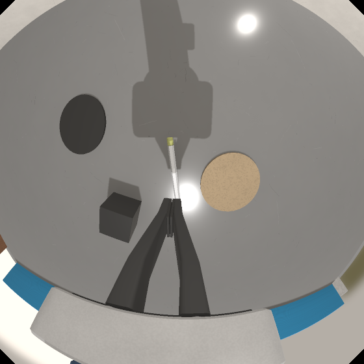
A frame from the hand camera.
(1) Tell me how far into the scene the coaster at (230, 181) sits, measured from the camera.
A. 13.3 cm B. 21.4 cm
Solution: B.
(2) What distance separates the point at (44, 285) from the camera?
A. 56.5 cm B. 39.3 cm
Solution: B.
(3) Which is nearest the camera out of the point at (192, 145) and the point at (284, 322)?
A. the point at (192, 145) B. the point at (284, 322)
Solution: A.
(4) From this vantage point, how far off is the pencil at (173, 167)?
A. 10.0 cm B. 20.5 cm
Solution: B.
